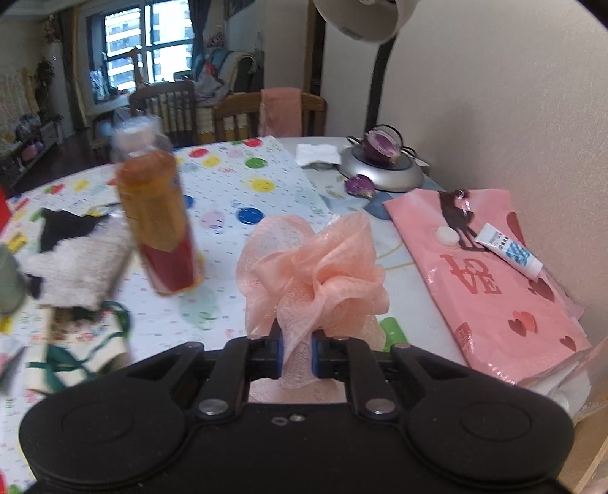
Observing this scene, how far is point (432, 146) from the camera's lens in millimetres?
562

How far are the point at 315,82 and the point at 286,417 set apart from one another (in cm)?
237.0

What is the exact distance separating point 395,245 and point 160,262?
0.962ft

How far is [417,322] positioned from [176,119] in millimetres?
1853

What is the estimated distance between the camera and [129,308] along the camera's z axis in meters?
0.28

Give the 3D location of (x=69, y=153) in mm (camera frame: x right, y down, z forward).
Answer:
(-2958, -1385, 2587)

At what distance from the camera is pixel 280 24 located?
1.46m

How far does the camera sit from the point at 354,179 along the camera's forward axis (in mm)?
454

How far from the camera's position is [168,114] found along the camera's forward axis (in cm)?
152.6

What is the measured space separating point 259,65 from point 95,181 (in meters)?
1.73

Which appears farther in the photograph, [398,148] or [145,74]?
[145,74]

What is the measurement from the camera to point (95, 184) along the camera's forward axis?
0.48 meters

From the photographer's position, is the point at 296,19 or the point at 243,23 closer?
the point at 296,19

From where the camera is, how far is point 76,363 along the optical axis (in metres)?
0.20

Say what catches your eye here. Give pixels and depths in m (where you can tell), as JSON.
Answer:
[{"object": "orange bottle", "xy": [159, 224], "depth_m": 0.235}, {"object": "pink mesh bath pouf", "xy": [315, 277]}, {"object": "pink bag", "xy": [490, 274], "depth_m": 0.320}, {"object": "beige knitted cloth", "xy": [76, 266], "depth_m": 0.249}, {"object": "small tube", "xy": [507, 250], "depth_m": 0.343}]

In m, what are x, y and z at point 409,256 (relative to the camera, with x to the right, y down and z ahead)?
(0.149, -0.005, 0.358)

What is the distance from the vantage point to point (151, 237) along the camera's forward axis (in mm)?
239

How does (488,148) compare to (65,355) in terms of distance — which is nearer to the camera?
(65,355)
